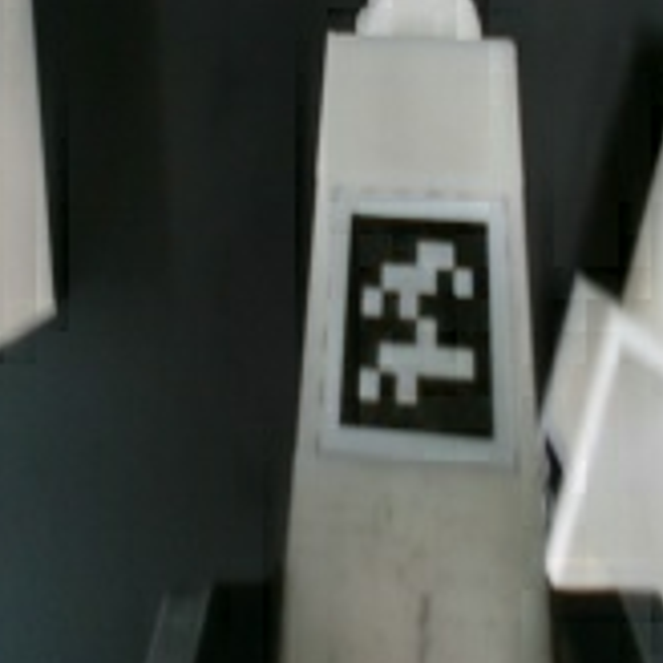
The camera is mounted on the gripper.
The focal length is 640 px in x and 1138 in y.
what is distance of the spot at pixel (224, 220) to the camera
0.179 meters

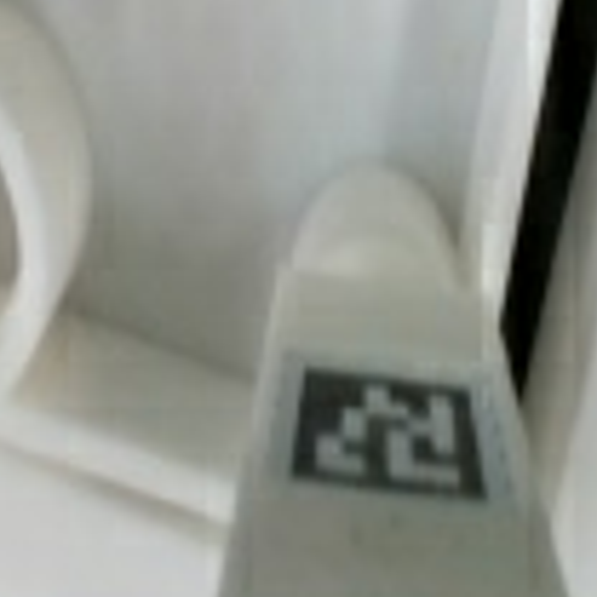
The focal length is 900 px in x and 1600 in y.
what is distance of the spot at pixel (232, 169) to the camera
0.169 meters

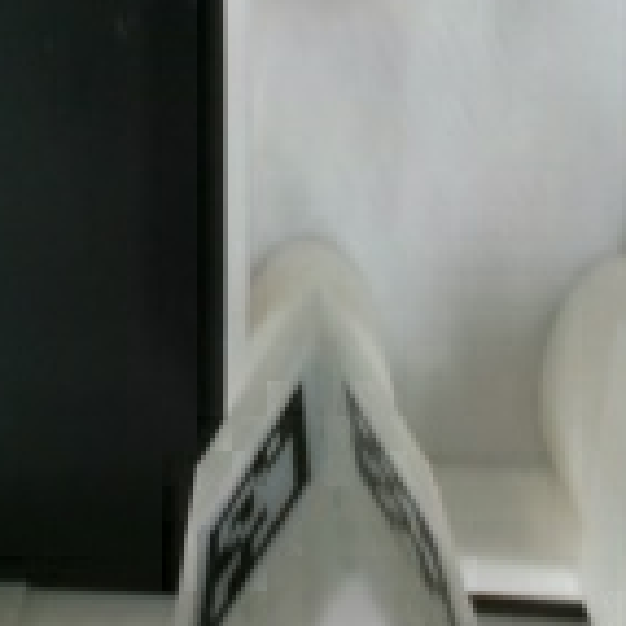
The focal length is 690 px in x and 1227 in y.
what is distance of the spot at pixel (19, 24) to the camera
0.140 meters

